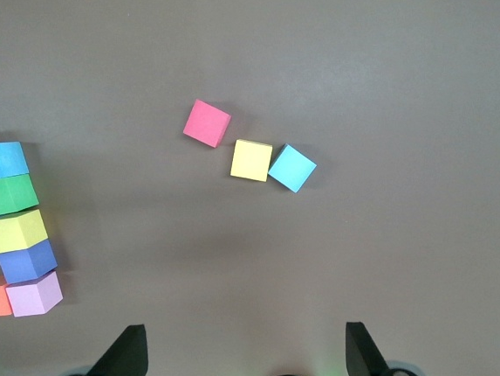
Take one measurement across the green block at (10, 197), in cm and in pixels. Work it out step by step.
Actual size: about 5.9 cm
Edges: (7, 178), (13, 211)
Size in pixels = sqrt((13 - 7)^2 + (211 - 178)^2) = 34 px
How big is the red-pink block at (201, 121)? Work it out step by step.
Actual size: about 6.3 cm
Edges: (189, 115), (224, 132)
Size in pixels = sqrt((224 - 189)^2 + (132 - 115)^2) = 39 px
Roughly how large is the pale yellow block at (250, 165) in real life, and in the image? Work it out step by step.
Actual size: about 6.0 cm
Edges: (248, 178), (254, 142)
Size in pixels = sqrt((254 - 248)^2 + (178 - 142)^2) = 36 px
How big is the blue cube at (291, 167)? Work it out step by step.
Actual size: about 6.0 cm
Edges: (281, 183), (301, 154)
Size in pixels = sqrt((301 - 281)^2 + (183 - 154)^2) = 35 px
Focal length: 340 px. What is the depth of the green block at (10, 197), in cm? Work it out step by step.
Depth = focal length * actual size / size in pixels = 340 * 5.9 / 34 = 59.0 cm
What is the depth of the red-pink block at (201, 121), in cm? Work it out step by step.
Depth = focal length * actual size / size in pixels = 340 * 6.3 / 39 = 54.9 cm
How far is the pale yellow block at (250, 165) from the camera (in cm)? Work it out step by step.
Depth = focal length * actual size / size in pixels = 340 * 6.0 / 36 = 56.7 cm
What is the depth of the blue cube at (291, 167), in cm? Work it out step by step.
Depth = focal length * actual size / size in pixels = 340 * 6.0 / 35 = 58.3 cm
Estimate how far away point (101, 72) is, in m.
0.594
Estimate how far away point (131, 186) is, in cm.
64.1
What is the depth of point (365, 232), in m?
0.657
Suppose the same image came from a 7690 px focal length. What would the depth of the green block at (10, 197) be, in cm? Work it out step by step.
Depth = focal length * actual size / size in pixels = 7690 * 5.9 / 34 = 1334.4 cm
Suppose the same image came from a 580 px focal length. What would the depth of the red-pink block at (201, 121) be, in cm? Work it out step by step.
Depth = focal length * actual size / size in pixels = 580 * 6.3 / 39 = 93.7 cm
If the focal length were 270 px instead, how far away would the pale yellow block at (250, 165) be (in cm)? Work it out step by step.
Depth = focal length * actual size / size in pixels = 270 * 6.0 / 36 = 45.0 cm
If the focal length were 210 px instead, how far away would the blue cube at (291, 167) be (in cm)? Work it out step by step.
Depth = focal length * actual size / size in pixels = 210 * 6.0 / 35 = 36.0 cm
